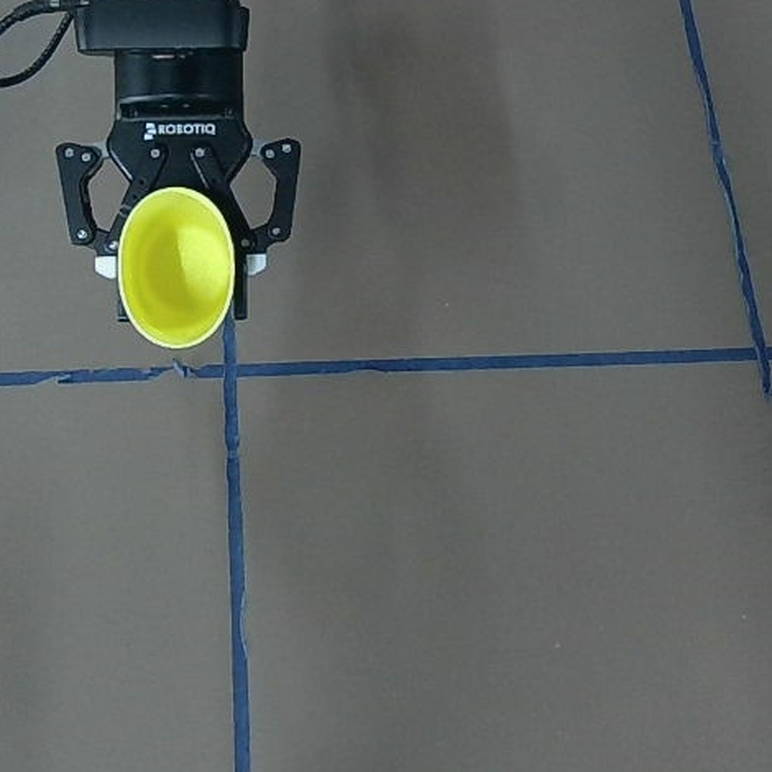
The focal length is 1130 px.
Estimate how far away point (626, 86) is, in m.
0.953
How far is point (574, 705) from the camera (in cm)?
75.1
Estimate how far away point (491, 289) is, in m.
0.874
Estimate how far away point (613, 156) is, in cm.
92.3
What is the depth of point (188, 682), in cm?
74.9
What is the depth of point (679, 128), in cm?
93.4
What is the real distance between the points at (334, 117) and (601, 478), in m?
0.349
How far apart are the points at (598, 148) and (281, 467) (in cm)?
36.8
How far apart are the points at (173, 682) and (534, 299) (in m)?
0.380
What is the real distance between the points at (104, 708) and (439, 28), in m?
0.589
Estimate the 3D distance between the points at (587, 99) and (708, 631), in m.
0.423
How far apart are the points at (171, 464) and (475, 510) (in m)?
0.218
